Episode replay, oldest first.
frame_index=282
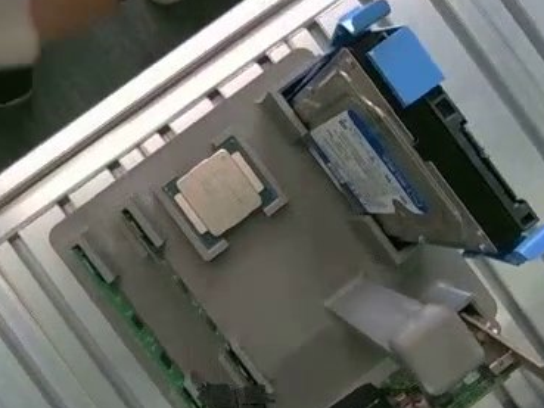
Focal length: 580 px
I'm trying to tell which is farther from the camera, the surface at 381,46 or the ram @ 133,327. the ram @ 133,327
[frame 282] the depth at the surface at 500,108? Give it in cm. about 40.6cm
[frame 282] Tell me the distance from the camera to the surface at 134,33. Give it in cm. about 119.3cm
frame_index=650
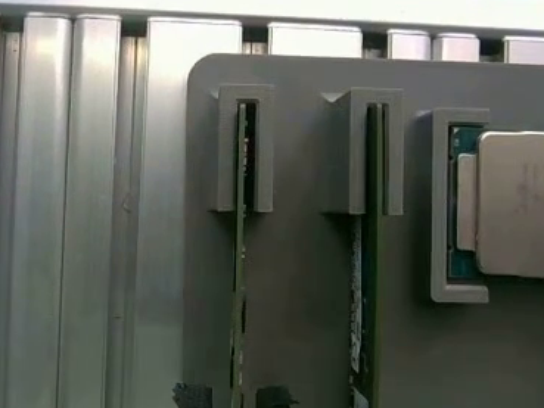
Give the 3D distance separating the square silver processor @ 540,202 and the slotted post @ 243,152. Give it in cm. about 9.0cm
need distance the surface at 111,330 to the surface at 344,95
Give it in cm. about 10.3cm
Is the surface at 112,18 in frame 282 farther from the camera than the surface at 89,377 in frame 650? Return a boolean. true
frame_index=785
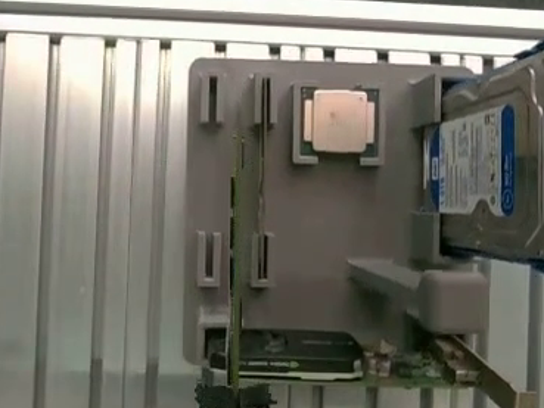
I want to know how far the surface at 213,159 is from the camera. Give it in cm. about 41.0cm
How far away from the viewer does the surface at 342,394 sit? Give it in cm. about 43.2cm
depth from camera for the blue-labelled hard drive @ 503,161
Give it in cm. about 32.6cm
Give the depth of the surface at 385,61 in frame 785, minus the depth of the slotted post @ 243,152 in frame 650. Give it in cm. 28.6cm
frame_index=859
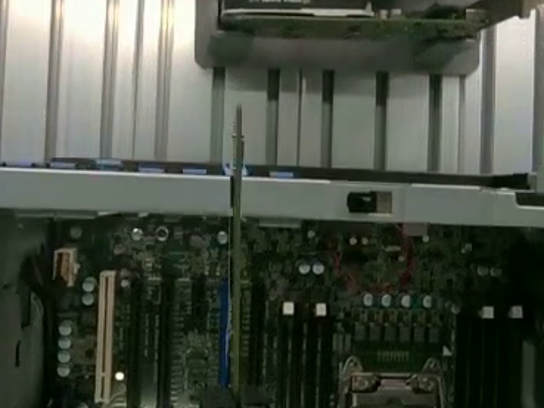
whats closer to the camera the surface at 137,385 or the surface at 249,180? the surface at 249,180
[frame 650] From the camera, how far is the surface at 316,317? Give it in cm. about 18.4cm
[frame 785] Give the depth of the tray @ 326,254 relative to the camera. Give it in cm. about 42.1cm
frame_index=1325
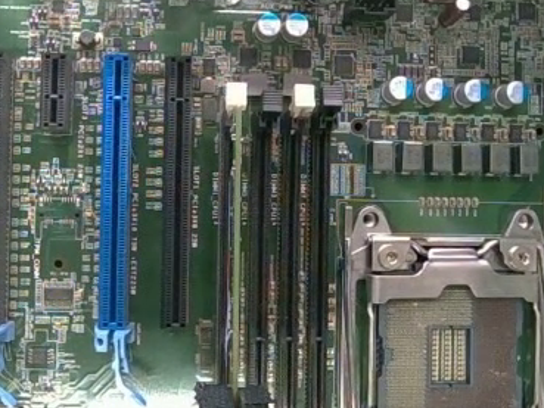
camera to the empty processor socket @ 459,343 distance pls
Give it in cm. about 21.0cm
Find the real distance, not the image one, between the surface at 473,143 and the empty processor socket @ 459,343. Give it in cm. about 7.0cm
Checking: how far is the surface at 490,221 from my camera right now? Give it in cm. about 21.5cm
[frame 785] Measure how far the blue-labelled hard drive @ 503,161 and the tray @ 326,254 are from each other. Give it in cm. about 14.1cm
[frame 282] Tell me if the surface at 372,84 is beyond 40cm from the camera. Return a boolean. false
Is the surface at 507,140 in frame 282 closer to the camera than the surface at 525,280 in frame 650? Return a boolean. false
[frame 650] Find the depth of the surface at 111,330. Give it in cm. about 18.3cm
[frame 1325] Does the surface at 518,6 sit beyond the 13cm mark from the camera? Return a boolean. true
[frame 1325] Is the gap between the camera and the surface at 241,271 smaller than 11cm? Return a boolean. false
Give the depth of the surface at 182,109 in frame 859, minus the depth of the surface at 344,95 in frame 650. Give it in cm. 24.3cm
